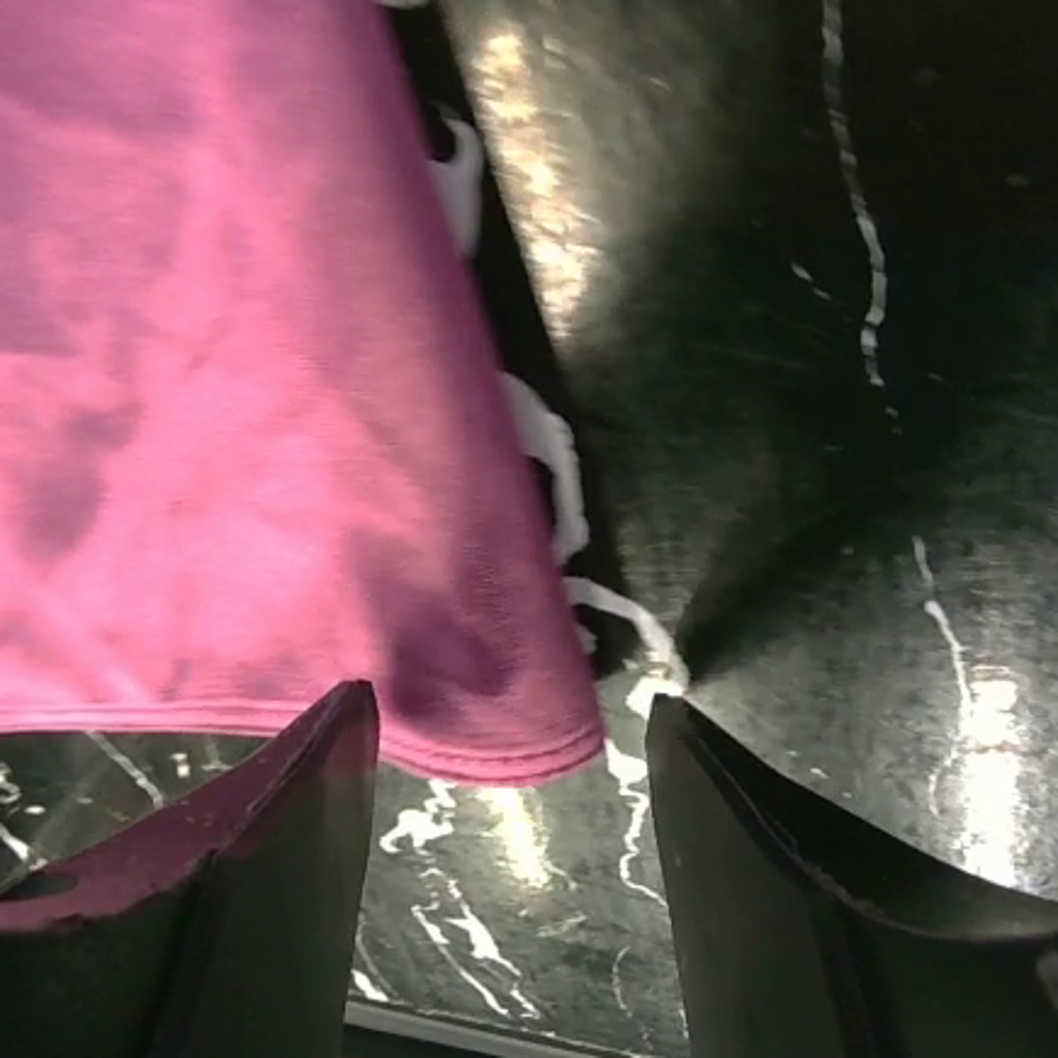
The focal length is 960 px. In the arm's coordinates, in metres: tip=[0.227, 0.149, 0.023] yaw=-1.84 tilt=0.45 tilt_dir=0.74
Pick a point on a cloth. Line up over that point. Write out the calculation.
Cloth: pixel (122, 431)
Where the gripper would land: (512, 700)
Offset right in the image ≈ -0.072 m
Offset up in the image ≈ 0.033 m
Image right, in the arm's axes = (cos(yaw), sin(yaw)) = (cos(-1.84), sin(-1.84)) = (-0.266, -0.964)
Image up, in the arm's axes = (-sin(yaw), cos(yaw)) = (0.964, -0.266)
Move = offset right · image right + offset up · image up = -0.072 · (-0.266, -0.964) + 0.033 · (0.964, -0.266) = (0.051, 0.061) m
Target = tip + move = (0.227, 0.149) + (0.051, 0.061) = (0.278, 0.210) m
Distance to move = √(0.051² + 0.061²) = 0.080 m
Lined up before moving (within 0.02 m)? 0.080 ≥ 0.02, so no
